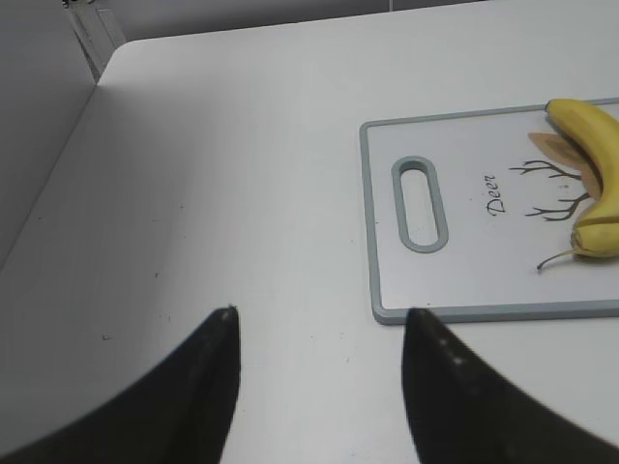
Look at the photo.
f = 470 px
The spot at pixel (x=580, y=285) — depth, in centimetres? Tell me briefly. The depth of the spot at pixel (x=580, y=285) is 34.9 centimetres.
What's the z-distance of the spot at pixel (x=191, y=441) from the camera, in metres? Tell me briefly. From the lens, the spot at pixel (x=191, y=441) is about 0.081 metres away.
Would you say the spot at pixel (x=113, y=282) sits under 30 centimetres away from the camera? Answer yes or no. No.
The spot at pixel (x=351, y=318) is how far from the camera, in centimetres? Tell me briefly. From where the picture was taken, the spot at pixel (x=351, y=318) is about 36.2 centimetres away.
